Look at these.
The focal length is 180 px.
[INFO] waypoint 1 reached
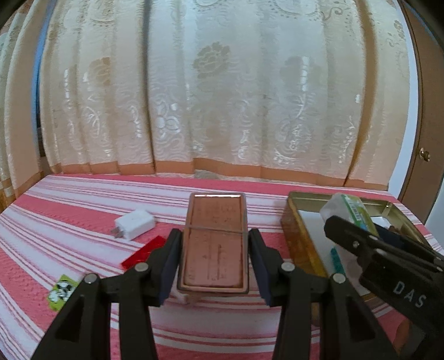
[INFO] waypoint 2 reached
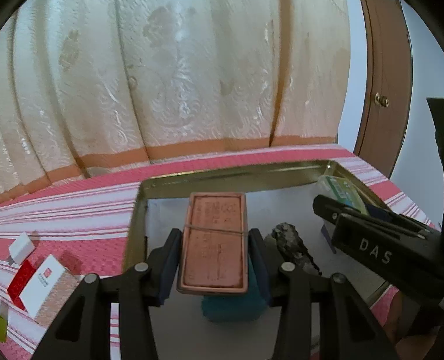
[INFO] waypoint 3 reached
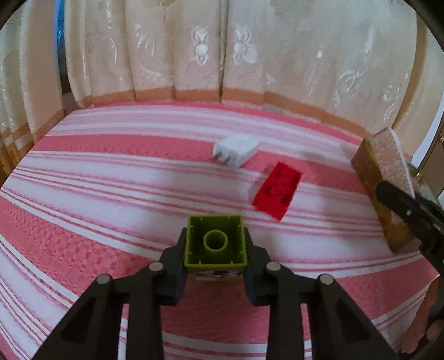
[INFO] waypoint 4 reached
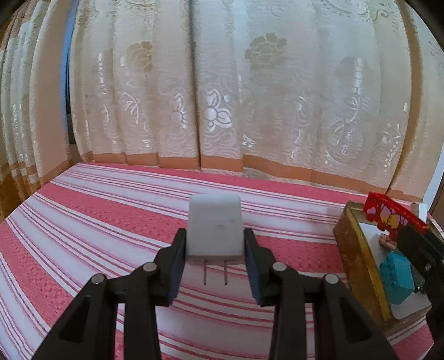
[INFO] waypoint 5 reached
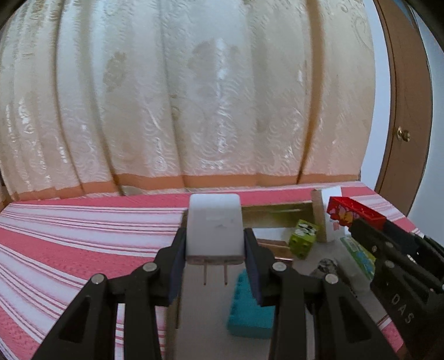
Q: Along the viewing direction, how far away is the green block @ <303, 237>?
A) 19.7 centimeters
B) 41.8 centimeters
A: A
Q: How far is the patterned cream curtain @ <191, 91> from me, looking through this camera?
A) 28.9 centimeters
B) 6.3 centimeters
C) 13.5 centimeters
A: A
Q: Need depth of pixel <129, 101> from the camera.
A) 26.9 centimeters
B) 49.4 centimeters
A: A
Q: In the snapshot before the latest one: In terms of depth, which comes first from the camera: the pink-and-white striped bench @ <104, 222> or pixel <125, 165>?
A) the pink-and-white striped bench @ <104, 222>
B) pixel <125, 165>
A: A
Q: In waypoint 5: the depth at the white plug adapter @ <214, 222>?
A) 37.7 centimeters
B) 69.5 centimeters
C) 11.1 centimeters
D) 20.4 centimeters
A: C
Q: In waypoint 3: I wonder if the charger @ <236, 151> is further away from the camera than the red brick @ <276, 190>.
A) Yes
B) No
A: A
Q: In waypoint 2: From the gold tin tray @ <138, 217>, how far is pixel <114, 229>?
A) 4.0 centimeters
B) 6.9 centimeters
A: B
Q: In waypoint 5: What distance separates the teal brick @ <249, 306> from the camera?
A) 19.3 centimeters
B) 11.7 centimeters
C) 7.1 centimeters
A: B
